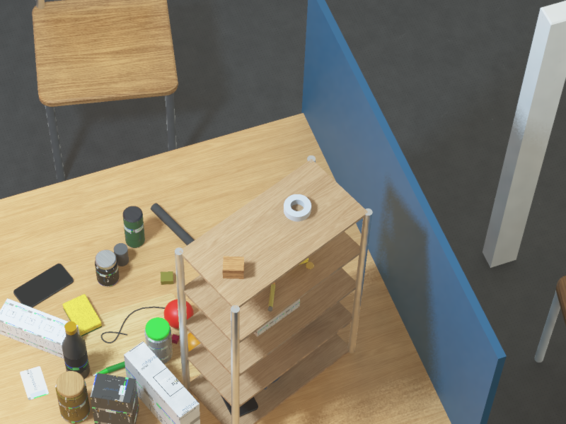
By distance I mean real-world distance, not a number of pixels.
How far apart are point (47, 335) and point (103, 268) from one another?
0.23 metres

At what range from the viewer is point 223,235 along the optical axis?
11.908 ft

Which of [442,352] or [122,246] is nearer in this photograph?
[442,352]

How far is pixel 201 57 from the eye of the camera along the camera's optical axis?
5.75 m

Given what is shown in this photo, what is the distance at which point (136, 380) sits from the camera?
13.271ft

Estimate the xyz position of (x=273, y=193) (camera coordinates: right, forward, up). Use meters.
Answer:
(-0.022, 3.697, 0.043)

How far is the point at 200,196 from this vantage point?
447.3 cm

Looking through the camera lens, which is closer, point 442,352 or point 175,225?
point 442,352

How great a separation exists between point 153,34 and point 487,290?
53.62 inches

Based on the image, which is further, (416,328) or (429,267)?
(416,328)

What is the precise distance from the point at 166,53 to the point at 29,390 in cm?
144.9

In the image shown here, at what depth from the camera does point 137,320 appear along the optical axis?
13.937ft

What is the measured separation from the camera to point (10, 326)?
4.15m

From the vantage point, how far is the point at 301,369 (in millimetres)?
4170

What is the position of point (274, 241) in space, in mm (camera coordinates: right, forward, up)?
(-20, 3624, -66)

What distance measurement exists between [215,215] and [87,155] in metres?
1.19

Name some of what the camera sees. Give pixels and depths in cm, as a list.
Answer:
- bottle [75, 350]: 402.3 cm
- phone [43, 285]: 429.1 cm

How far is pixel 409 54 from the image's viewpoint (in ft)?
18.98
